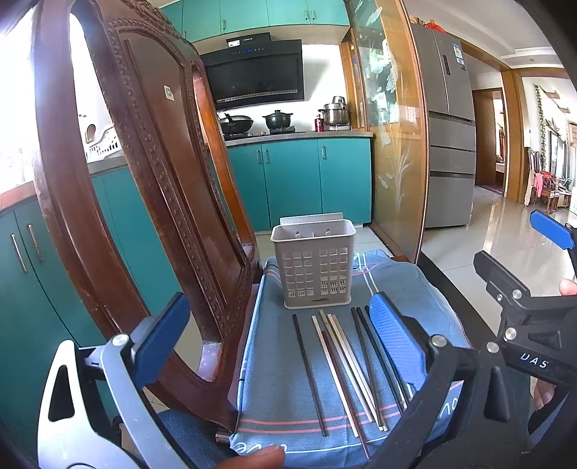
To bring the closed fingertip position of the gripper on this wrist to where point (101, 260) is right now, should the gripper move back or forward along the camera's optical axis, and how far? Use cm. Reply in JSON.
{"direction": "back", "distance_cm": 2.1}

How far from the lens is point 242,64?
1.466m

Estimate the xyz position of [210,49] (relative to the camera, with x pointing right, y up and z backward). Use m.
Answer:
(-0.640, 1.699, -1.451)

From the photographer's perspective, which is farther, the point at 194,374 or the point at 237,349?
the point at 237,349

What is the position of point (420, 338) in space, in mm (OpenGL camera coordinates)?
(53, -40, -65)

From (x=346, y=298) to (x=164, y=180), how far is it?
0.373 m

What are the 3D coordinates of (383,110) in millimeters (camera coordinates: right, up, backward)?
(714, 839, -1233)

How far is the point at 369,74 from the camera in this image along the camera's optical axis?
129.8 centimetres

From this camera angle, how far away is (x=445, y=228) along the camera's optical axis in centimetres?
161.1

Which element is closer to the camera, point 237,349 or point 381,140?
point 237,349

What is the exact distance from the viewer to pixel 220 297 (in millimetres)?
280

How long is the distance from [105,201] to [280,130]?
148.6 cm

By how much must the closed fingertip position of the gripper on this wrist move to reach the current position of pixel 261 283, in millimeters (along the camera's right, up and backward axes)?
(-40, -77, -354)

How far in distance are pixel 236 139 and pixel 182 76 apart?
4.833ft

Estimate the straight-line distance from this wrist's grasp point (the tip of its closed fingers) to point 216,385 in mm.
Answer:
159

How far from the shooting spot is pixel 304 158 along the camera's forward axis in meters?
1.582

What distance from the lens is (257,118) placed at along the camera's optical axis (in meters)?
1.873

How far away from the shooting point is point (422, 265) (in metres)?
1.178

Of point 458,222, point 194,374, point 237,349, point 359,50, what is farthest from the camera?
point 458,222

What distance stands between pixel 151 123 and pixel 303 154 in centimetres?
148.9

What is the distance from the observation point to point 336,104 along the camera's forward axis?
1.702 metres

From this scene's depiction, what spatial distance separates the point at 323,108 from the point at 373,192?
2.928 ft

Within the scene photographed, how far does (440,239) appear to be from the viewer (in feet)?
4.793

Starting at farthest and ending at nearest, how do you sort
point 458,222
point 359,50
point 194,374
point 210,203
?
1. point 458,222
2. point 359,50
3. point 210,203
4. point 194,374

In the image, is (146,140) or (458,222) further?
(458,222)

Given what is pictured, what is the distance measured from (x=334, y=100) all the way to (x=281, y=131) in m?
0.609

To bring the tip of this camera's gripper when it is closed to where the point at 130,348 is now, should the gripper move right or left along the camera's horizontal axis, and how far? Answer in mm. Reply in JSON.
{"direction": "left", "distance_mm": 58}
